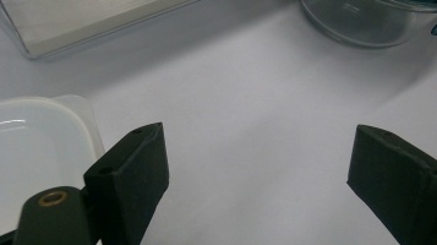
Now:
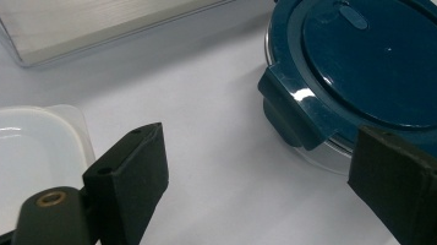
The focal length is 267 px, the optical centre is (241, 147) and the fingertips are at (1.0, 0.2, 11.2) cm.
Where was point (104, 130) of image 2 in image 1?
[114, 121]
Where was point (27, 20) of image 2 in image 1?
[32, 10]
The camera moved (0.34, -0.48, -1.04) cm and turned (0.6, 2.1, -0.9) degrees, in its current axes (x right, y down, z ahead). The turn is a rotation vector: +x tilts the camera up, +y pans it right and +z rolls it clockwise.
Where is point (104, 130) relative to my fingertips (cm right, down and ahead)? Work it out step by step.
Match in image 1: (114, 121)
Lens distortion: small
Without the rotation = (114, 121) rotated by (-0.6, -2.1, 0.9) degrees = (102, 121)
Disparity in y = 121 - 130 = -9 px, too small to triangulate
Depth ≈ 18.3 cm
Right of the camera = (x - centre x) × depth / focal length = (104 - 241) × 18.3 / 267 = -9.4 cm
Down from the camera = (y - centre y) × depth / focal length = (130 - 147) × 18.3 / 267 = -1.2 cm
From the fingertips = (right, down, depth) - fingertips = (-9.4, -1.2, 18.3) - (1.0, 0.2, 11.2) = (-10.4, -1.4, 7.1) cm
Is that point where the fingertips would close? no
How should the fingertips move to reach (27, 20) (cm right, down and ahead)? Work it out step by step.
Match in image 1: (32, 10)
Lens distortion: small
Without the rotation = (32, 10) rotated by (-0.6, -2.1, 0.9) degrees = (19, 6)
Disparity in y = 6 - 20 = -14 px
Pixels from centre = 6 - 147 = -141 px
Depth = (focal length × move down - pixels from centre × move ahead) / disparity = (267 × (-0.48) - (-141) × (-1.04)) / (-14) = (-128.16 - 146.64) / (-14) = -274.8 / (-14) = 19.6 cm
Right of the camera ≈ -15.9 cm
Down from the camera ≈ -9.4 cm
From the fingertips = (right, down, depth) - fingertips = (-15.9, -9.4, 19.6) - (1.0, 0.2, 11.2) = (-16.9, -9.6, 8.4) cm
Is that point where the fingertips would close? no
